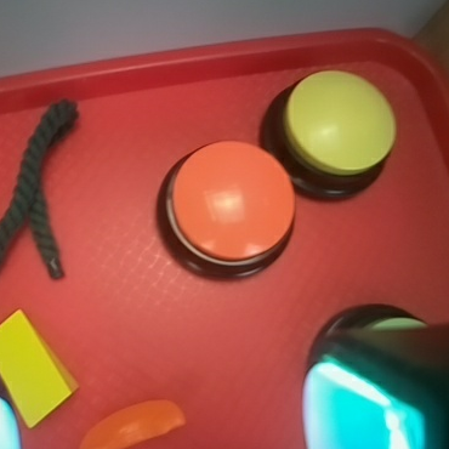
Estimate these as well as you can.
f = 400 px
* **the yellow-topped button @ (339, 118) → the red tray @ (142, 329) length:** 177 millimetres
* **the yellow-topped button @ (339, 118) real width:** 70 millimetres
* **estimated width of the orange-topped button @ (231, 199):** 71 millimetres
